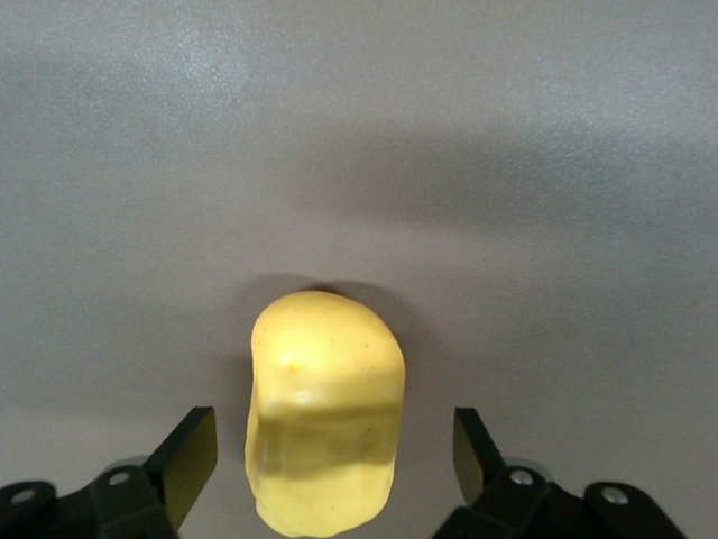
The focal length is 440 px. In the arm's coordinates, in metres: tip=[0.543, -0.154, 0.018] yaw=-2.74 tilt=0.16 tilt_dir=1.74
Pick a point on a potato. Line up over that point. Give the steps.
Potato: pixel (324, 410)
Where the gripper would land: (335, 438)
Gap right in the picture ≈ -0.001 m
Gap up in the picture ≈ 0.026 m
Picture right, in the arm's axes = (cos(yaw), sin(yaw)) = (cos(-2.74), sin(-2.74)) = (-0.920, -0.391)
Picture up, in the arm's axes = (-sin(yaw), cos(yaw)) = (0.391, -0.920)
Move = gap right × picture right + gap up × picture up = -0.001 × (-0.920, -0.391) + 0.026 × (0.391, -0.920) = (0.011, -0.024) m
New position = tip + move = (0.543, -0.154) + (0.011, -0.024) = (0.554, -0.178) m
Distance to move = √(0.011² + (-0.024)²) = 0.026 m
Lined up already (within 0.02 m)? 0.026 ≥ 0.02, so no
